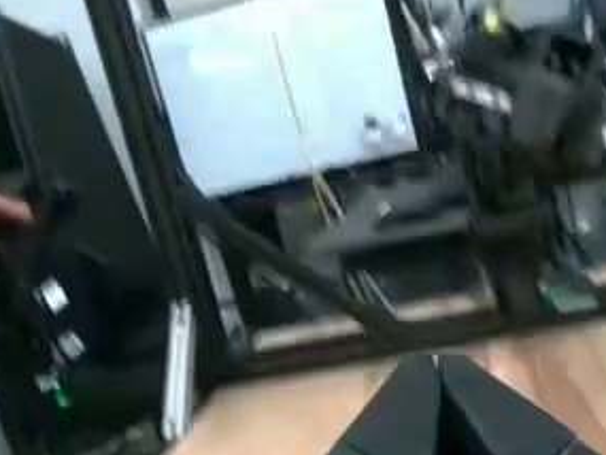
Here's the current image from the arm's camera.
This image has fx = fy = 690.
**If you measured straight from the spot at (309, 79) to the spot at (213, 224) with a ruler, what would you get?
A. 16 feet
B. 45 feet
C. 27 feet
D. 9 feet**
D. 9 feet

**The spot at (243, 88) — depth?
A. 12 feet
B. 3 feet
C. 7 feet
D. 5 feet**
A. 12 feet

**Would you say the spot at (181, 56) or the spot at (396, 358) is farther from the camera?
A. the spot at (181, 56)
B. the spot at (396, 358)**
A. the spot at (181, 56)

**Which of these two is further from the camera: the spot at (309, 79), the spot at (596, 62)?
A. the spot at (309, 79)
B. the spot at (596, 62)**
A. the spot at (309, 79)

**Does the spot at (213, 224) lie farther from the camera than the spot at (315, 205)?
A. No
B. Yes**
A. No

**What's the spatial distance between the spot at (596, 62) and the spot at (315, 205)?
A. 10 feet
B. 2 feet
C. 5 feet
D. 1 foot**
A. 10 feet

